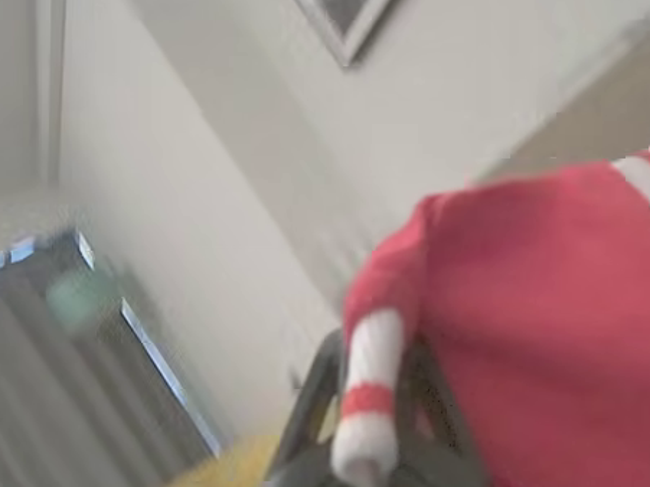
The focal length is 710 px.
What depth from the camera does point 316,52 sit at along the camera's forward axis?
2053mm

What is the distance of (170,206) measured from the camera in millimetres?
2616

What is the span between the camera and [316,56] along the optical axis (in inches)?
81.08

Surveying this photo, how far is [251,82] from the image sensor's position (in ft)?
7.201

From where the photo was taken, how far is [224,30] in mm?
2255

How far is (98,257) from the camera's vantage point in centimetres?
371.4

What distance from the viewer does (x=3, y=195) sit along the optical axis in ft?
11.929

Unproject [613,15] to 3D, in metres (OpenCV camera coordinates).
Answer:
(0.523, -0.414, 1.269)

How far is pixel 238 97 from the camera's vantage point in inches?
85.59

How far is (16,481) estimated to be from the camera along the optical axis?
317.6 cm
